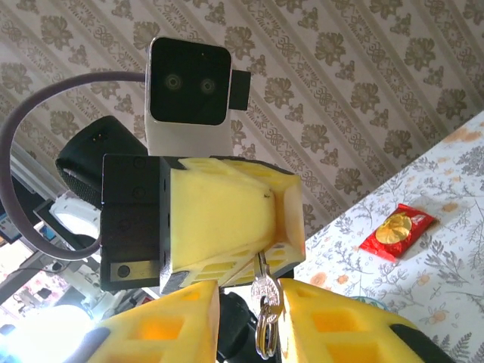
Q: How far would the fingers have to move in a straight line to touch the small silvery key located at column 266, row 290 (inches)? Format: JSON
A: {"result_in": 0.3}
